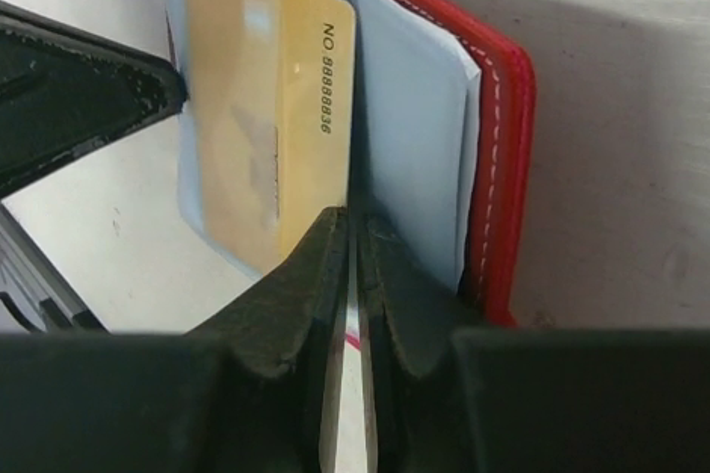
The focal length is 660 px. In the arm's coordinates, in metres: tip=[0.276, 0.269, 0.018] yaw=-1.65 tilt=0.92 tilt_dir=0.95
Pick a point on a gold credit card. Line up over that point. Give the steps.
Gold credit card: pixel (271, 29)
Spot straight below the gripper: (391, 204)
Offset right in the image: about -0.026 m
Offset up in the image: about 0.040 m
Image right, in the arm's axes = (cos(yaw), sin(yaw)) = (cos(-1.65), sin(-1.65)) = (-0.079, -0.997)
Image up, in the arm's axes = (-sin(yaw), cos(yaw)) = (0.997, -0.079)
Move = offset right * image right + offset up * image up = -0.026 * (-0.079, -0.997) + 0.040 * (0.997, -0.079) = (0.042, 0.023) m
Goal = tip + move = (0.276, 0.269) + (0.042, 0.023) = (0.318, 0.292) m
Length of the move = sqrt(0.042^2 + 0.023^2) = 0.048 m
Lined up already (within 0.02 m)? 0.048 >= 0.02, so no
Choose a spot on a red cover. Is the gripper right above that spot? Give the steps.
Red cover: pixel (506, 102)
Spot straight below the gripper: (391, 204)
Offset right in the image: about 0.039 m
Offset up in the image: about 0.042 m
Image right, in the arm's axes = (cos(yaw), sin(yaw)) = (cos(-1.65), sin(-1.65)) = (-0.079, -0.997)
Image up, in the arm's axes = (-sin(yaw), cos(yaw)) = (0.997, -0.079)
Move = offset right * image right + offset up * image up = 0.039 * (-0.079, -0.997) + 0.042 * (0.997, -0.079) = (0.039, -0.042) m
Goal = tip + move = (0.276, 0.269) + (0.039, -0.042) = (0.315, 0.227) m
Length of the move = sqrt(0.039^2 + (-0.042)^2) = 0.057 m
Lined up (within 0.02 m)? 0.057 >= 0.02, so no
